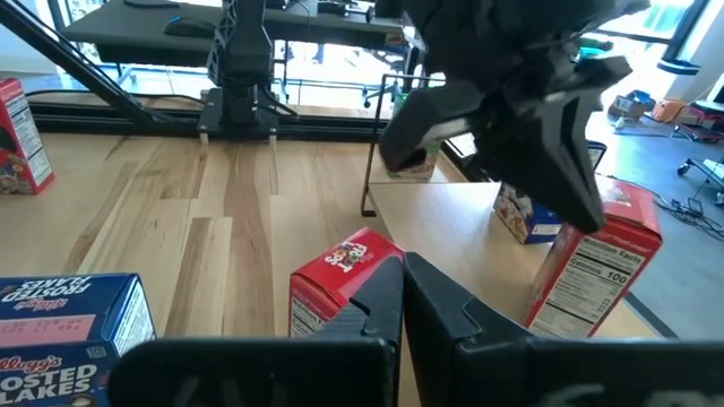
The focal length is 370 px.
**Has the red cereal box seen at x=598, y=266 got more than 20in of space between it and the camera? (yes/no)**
no

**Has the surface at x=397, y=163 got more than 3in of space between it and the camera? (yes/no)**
yes

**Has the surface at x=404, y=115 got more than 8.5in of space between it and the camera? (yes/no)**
no

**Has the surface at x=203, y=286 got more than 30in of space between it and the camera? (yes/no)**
no

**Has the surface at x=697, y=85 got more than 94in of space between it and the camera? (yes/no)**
yes

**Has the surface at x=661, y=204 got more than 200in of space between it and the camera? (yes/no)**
no

